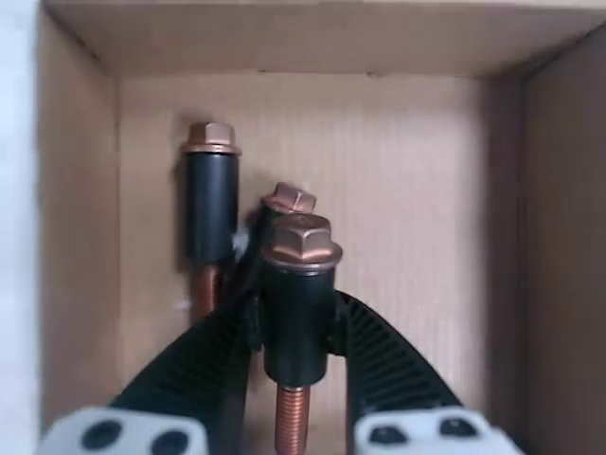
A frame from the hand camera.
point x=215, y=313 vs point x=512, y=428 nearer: point x=215, y=313
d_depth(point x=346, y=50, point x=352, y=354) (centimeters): 4
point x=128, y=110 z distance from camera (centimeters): 15
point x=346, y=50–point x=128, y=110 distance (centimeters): 8
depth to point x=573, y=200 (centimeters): 13
